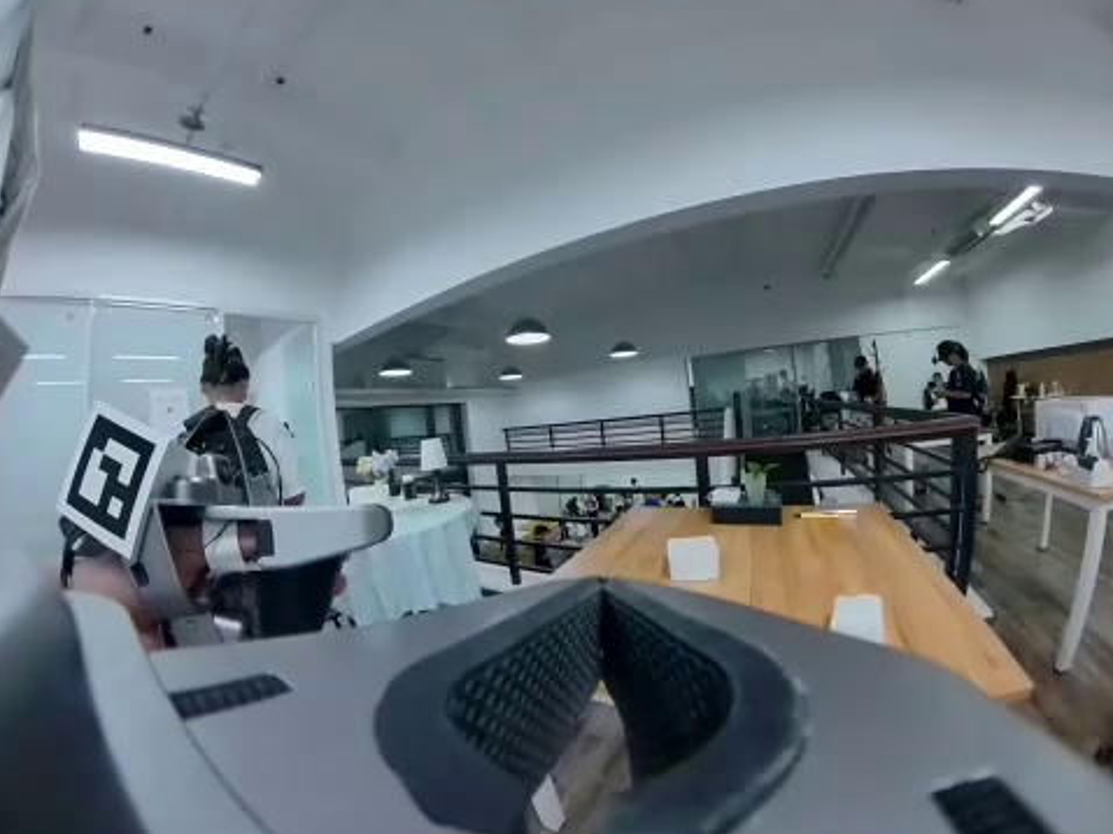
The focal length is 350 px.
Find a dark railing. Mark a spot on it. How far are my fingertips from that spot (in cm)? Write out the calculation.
Where the fingertips would meet: pixel (588, 578), depth ≈ 10.7 cm
Dark railing: pixel (674, 425), depth ≈ 710.5 cm
Ahead = object depth − fingertip depth = 710.5 − 10.7 = 699.8 cm
Right of the fingertips ≈ 130.6 cm
Down from the fingertips ≈ 21.5 cm
Straight-line distance = √(ahead² + right² + down²) = √(699.8² + 130.6² + 21.5²) = 712.2 cm
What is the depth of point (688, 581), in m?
0.84
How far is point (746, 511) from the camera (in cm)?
117.4
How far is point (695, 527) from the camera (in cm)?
121.9
